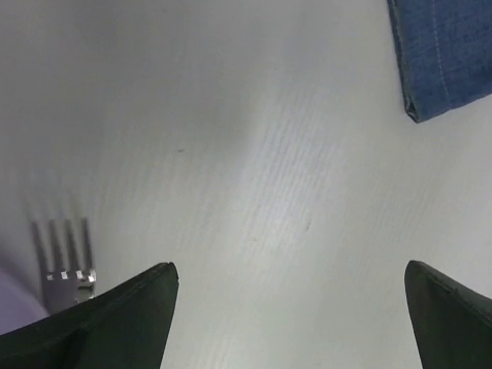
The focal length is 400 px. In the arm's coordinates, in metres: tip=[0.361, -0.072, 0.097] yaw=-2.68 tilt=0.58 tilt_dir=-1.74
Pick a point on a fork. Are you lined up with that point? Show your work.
Fork: pixel (67, 282)
Spot straight below the gripper: (240, 203)
Error right in the picture ≈ -0.090 m
Error up in the picture ≈ -0.033 m
Picture right, in the arm's axes = (cos(yaw), sin(yaw)) = (cos(-2.68), sin(-2.68)) = (-0.895, -0.445)
Picture up, in the arm's axes = (-sin(yaw), cos(yaw)) = (0.445, -0.895)
Move = error right × picture right + error up × picture up = -0.090 × (-0.895, -0.445) + (-0.033) × (0.445, -0.895) = (0.066, 0.070) m
New position = tip + move = (0.361, -0.072) + (0.066, 0.070) = (0.427, -0.002) m
Length of the move = √(0.066² + 0.070²) = 0.096 m
Lined up (within 0.02 m)? 0.096 ≥ 0.02, so no
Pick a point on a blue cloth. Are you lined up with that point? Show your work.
Blue cloth: pixel (474, 32)
Spot straight below the gripper: (240, 203)
Error right in the picture ≈ 0.129 m
Error up in the picture ≈ 0.082 m
Picture right, in the arm's axes = (cos(yaw), sin(yaw)) = (cos(-2.68), sin(-2.68)) = (-0.895, -0.445)
Picture up, in the arm's axes = (-sin(yaw), cos(yaw)) = (0.445, -0.895)
Move = error right × picture right + error up × picture up = 0.129 × (-0.895, -0.445) + 0.082 × (0.445, -0.895) = (-0.079, -0.131) m
New position = tip + move = (0.361, -0.072) + (-0.079, -0.131) = (0.282, -0.203) m
Length of the move = √((-0.079)² + (-0.131)²) = 0.153 m
Lined up (within 0.02 m)? 0.153 ≥ 0.02, so no
